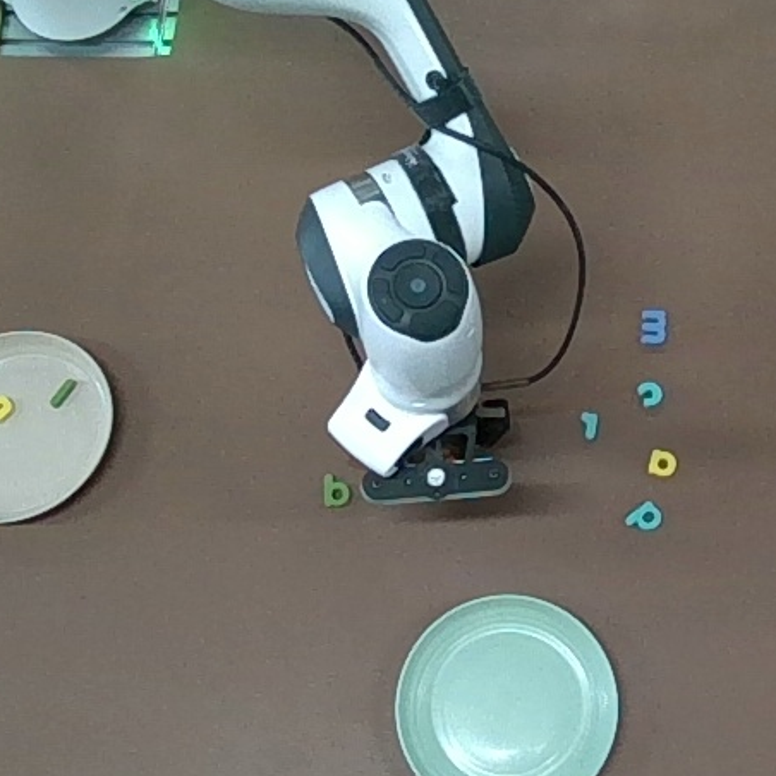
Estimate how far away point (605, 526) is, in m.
1.085
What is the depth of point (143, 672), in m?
1.039
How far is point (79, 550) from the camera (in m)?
1.078
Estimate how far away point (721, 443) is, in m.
1.115
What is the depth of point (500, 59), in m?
1.250
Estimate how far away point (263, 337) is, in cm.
115.2
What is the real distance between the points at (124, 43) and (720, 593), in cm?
90.6
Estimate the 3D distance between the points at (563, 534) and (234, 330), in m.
0.402
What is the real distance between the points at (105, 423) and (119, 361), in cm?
7.2
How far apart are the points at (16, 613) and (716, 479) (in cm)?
68.2
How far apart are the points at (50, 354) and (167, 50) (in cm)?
38.2
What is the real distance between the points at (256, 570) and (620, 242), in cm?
50.3
